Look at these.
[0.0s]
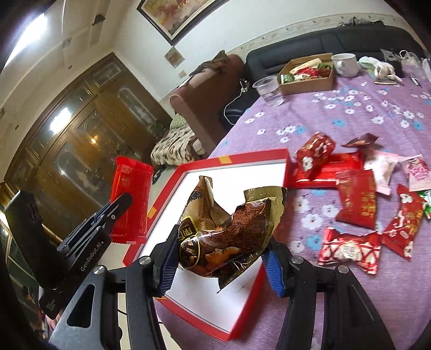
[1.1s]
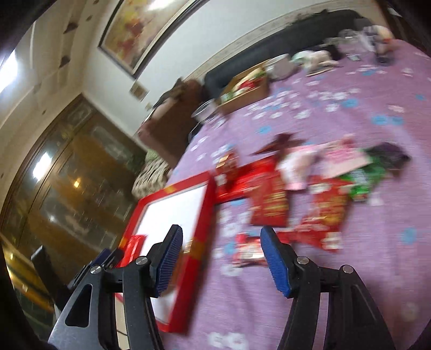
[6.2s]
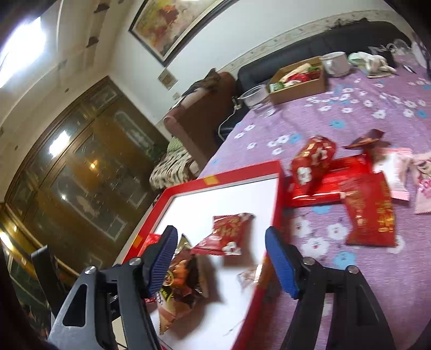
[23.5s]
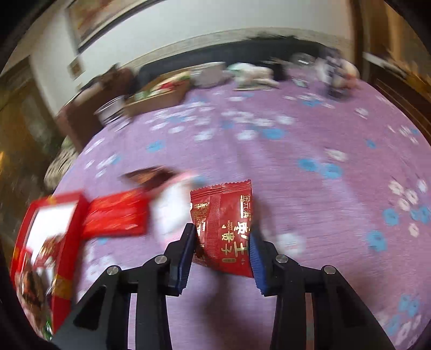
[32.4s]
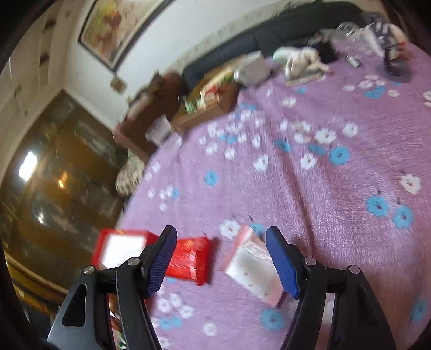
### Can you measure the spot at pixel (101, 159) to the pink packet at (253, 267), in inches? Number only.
131.6

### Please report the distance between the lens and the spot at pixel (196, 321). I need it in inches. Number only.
5.4

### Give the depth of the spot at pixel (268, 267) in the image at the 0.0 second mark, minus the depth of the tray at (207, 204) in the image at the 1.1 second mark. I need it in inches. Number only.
-6.6

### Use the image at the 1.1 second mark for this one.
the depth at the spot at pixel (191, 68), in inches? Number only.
61.8

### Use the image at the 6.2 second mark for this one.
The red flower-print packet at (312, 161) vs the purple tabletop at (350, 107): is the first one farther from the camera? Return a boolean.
false

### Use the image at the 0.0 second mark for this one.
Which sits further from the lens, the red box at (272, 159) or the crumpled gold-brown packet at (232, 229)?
red box

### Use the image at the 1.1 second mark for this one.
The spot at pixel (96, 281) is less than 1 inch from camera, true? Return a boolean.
false

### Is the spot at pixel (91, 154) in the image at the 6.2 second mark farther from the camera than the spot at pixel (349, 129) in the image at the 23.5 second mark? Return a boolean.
true

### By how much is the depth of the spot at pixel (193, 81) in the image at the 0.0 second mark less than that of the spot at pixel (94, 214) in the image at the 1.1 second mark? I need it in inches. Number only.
44.7

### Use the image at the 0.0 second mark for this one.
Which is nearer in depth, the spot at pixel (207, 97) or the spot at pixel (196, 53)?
spot at pixel (207, 97)

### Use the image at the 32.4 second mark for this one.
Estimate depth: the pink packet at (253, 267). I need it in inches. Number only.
5.1

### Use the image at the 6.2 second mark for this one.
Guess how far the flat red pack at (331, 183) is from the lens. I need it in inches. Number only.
5.6

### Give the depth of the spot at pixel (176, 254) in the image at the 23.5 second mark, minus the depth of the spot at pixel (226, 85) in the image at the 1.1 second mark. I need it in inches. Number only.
-51.9

